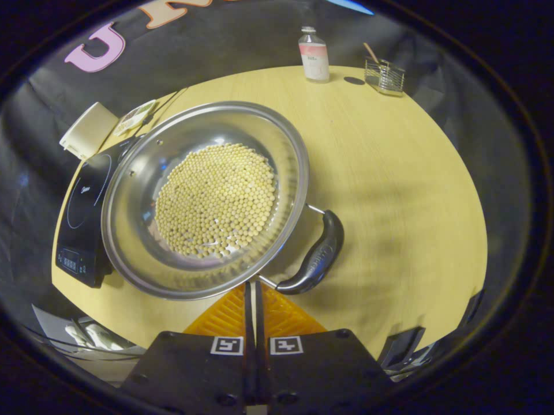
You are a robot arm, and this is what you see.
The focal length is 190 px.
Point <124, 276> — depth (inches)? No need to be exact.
6

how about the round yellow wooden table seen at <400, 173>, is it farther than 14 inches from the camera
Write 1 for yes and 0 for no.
0

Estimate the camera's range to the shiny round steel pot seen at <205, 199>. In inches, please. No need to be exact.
9

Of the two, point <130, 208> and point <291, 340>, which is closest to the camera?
point <291, 340>

